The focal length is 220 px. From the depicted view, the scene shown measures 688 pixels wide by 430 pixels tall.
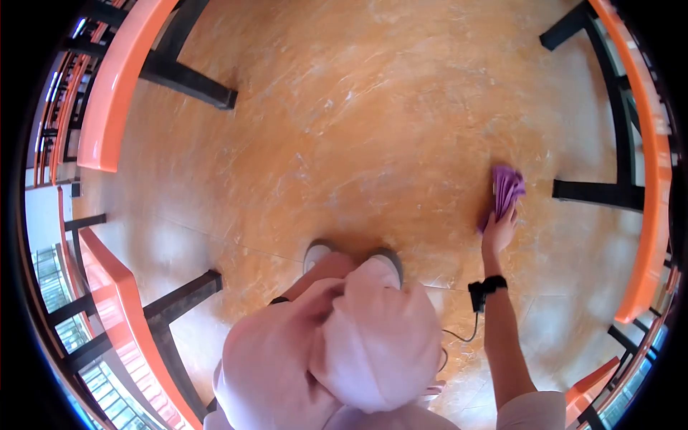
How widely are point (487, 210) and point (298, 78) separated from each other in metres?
0.605

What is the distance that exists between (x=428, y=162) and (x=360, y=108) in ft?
0.681

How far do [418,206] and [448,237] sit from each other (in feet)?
0.367

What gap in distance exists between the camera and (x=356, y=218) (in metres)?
0.523

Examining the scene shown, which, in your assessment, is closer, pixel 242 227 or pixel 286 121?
pixel 286 121

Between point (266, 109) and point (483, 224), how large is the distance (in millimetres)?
648

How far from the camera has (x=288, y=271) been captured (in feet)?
1.858

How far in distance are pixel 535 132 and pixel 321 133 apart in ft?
2.029

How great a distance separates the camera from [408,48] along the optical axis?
0.454m

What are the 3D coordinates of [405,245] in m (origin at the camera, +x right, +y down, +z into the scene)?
(0.131, 0.071, 0.520)

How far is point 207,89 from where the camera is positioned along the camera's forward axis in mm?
407

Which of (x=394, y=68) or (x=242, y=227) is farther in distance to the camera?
(x=242, y=227)

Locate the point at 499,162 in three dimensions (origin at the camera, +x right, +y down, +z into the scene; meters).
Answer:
(0.386, -0.139, 0.468)

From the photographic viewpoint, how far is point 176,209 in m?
0.601

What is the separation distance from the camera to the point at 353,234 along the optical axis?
0.526 metres

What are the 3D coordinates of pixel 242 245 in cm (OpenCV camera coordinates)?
(-31.1, 8.4, 57.5)

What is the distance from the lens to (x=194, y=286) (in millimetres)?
496

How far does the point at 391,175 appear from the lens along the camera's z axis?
0.502 meters

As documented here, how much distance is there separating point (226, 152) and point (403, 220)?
0.521m

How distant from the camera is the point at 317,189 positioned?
1.722 feet

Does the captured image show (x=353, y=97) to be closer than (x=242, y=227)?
Yes
